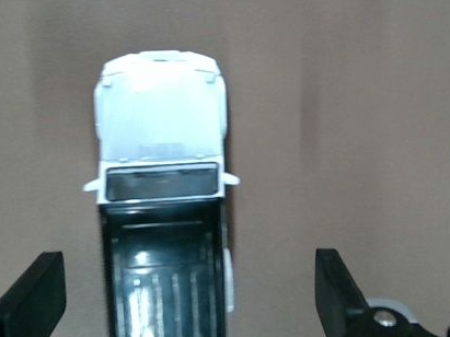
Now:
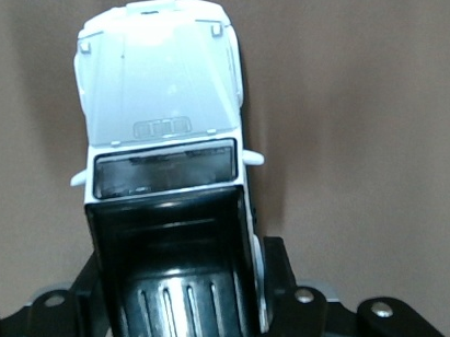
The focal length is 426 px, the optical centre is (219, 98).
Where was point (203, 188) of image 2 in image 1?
moved
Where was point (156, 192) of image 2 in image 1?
moved
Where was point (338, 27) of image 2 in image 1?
[310, 283]
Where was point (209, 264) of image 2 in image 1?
moved
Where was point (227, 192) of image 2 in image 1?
moved
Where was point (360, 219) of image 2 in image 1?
out of view
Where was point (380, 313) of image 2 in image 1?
on the gripper
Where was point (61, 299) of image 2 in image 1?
on the gripper
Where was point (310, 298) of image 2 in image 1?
on the gripper
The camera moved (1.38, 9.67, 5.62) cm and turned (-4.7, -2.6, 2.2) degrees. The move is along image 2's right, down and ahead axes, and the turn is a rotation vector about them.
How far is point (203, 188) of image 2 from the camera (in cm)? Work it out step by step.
In image 1: it moved, so can't triangulate
Depth by eye ≈ 12.2 cm
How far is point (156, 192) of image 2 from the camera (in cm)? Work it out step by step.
In image 1: it moved, so can't triangulate
Depth by eye ≈ 12.2 cm
